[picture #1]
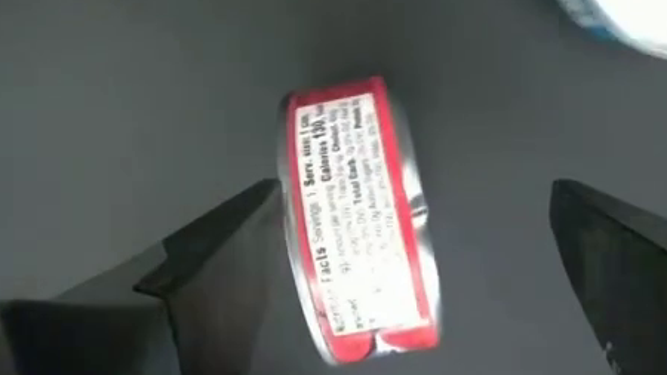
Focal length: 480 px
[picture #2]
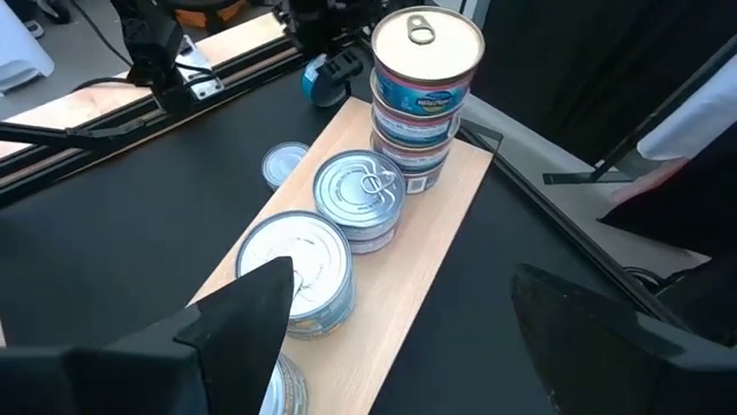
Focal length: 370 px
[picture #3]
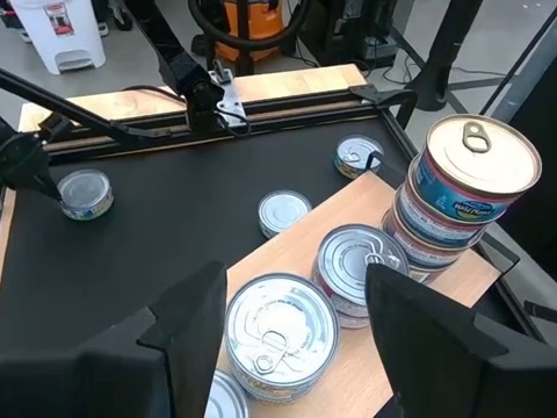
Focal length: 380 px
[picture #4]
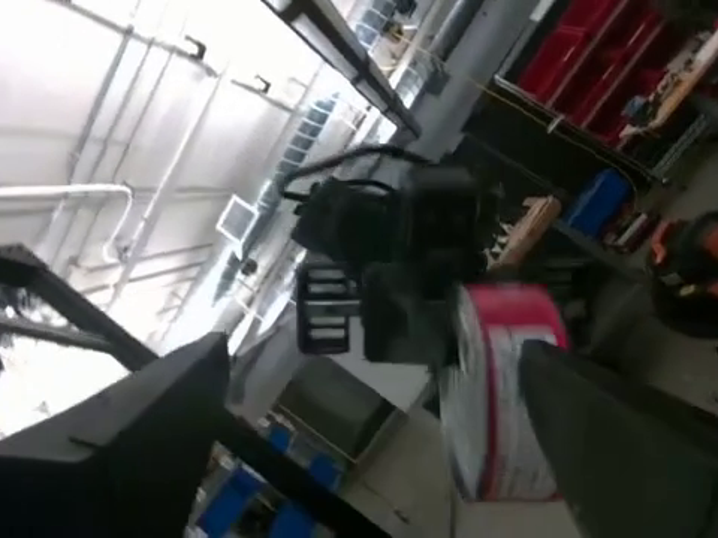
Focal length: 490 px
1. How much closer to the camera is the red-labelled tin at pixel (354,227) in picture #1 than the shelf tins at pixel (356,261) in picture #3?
24.1 cm
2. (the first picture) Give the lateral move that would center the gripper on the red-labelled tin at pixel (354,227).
1.4 cm to the left
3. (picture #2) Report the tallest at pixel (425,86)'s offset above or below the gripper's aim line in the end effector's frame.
4.4 cm up
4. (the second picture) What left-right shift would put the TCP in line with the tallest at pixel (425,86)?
3.0 cm to the right
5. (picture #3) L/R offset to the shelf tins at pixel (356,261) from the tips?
7.4 cm to the right
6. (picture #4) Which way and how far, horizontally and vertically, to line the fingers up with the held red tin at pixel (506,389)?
4.9 cm to the right / 4.1 cm down
